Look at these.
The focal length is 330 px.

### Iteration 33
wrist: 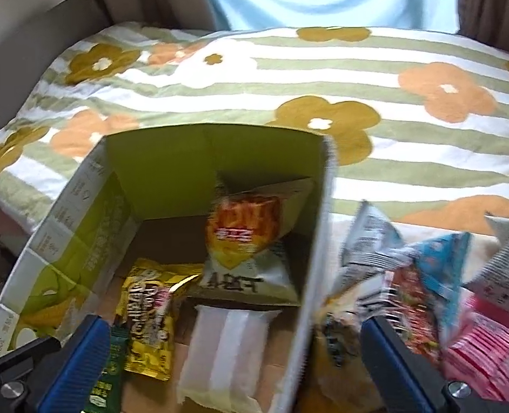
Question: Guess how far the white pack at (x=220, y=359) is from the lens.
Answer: 0.257 meters

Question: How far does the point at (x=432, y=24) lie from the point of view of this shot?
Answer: 1.134 meters


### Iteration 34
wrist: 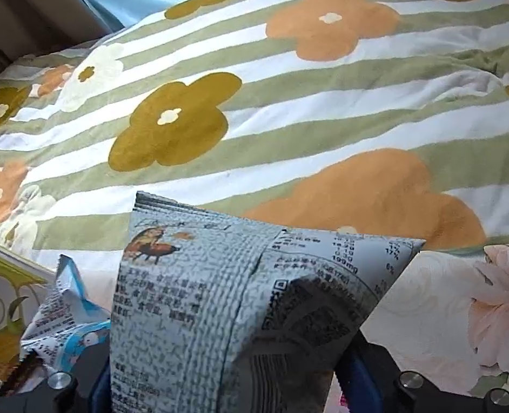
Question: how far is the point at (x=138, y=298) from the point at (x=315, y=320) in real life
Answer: 0.044 meters

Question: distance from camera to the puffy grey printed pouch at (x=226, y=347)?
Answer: 0.067 meters


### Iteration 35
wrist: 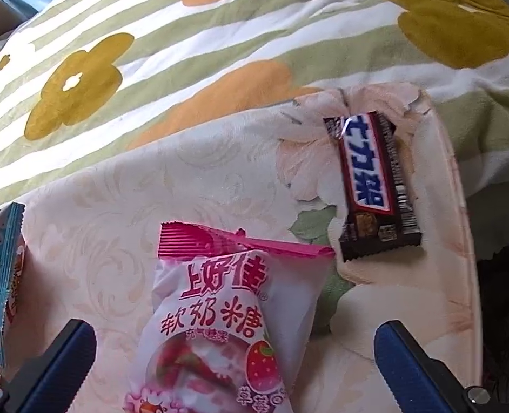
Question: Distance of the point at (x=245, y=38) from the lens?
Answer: 0.489 meters

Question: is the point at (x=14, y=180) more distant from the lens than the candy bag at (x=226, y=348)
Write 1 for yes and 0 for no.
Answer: 1


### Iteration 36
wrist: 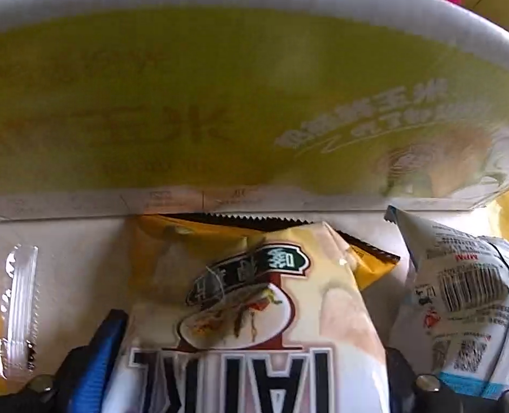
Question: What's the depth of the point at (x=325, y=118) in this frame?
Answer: 0.086 meters

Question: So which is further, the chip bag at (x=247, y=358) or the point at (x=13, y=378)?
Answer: the point at (x=13, y=378)

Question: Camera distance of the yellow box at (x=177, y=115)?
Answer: 0.080 meters

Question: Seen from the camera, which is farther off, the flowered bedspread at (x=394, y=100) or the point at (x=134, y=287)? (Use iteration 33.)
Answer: the flowered bedspread at (x=394, y=100)

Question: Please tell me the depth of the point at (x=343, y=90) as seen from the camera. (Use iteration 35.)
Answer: 0.187 meters

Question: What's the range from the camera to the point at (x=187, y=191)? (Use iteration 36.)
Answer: 0.125 meters

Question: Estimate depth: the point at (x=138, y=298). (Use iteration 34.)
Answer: 0.075 meters

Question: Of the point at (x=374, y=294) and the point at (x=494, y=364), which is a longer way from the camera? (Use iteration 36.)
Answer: the point at (x=374, y=294)

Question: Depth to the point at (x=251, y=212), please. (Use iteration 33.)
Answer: 0.305 meters

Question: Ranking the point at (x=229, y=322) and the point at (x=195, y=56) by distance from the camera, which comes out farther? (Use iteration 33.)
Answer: the point at (x=195, y=56)

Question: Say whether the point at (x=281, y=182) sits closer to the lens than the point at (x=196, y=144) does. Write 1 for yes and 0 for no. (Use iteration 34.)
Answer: 1

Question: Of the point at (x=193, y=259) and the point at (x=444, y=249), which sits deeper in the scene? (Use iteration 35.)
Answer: the point at (x=193, y=259)

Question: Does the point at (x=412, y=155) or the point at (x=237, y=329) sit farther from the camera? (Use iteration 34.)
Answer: the point at (x=412, y=155)

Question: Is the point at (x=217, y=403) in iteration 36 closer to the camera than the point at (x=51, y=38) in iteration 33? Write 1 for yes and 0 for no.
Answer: 1

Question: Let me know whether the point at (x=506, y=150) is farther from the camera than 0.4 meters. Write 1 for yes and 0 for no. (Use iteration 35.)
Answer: 0

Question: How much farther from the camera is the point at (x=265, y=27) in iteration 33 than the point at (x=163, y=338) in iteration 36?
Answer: 1.320 meters

